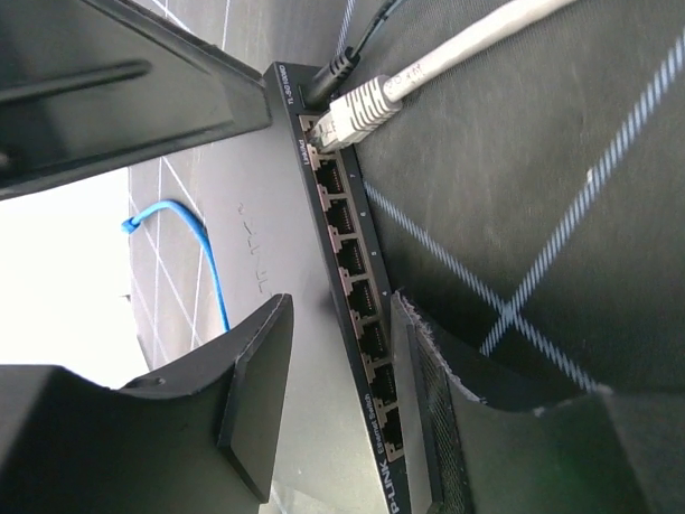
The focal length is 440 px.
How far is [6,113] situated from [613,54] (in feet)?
0.473

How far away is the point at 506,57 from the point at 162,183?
32.3 centimetres

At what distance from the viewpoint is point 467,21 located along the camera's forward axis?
0.365ft

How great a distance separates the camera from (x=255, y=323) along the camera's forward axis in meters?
0.111

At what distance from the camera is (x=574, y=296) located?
0.326 ft

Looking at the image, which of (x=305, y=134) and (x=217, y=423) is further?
(x=305, y=134)

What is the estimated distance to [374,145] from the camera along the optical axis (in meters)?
0.146

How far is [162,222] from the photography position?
386 millimetres

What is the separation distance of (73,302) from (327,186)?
1.985 feet

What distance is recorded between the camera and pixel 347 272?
0.456ft

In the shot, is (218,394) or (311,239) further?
(311,239)

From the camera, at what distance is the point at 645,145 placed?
0.083 m

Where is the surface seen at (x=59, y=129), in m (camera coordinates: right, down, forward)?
(-0.077, -0.035, 0.118)

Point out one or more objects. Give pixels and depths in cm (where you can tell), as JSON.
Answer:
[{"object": "switch", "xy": [308, 274], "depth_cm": 14.5}, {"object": "black cord", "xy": [369, 33]}, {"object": "white plug", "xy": [353, 115], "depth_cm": 13.3}]

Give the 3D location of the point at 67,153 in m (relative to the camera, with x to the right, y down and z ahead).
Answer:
(-0.076, -0.029, 0.121)

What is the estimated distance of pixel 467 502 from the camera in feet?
0.220

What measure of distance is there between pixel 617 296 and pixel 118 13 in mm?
138

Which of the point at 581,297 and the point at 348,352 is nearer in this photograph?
the point at 581,297
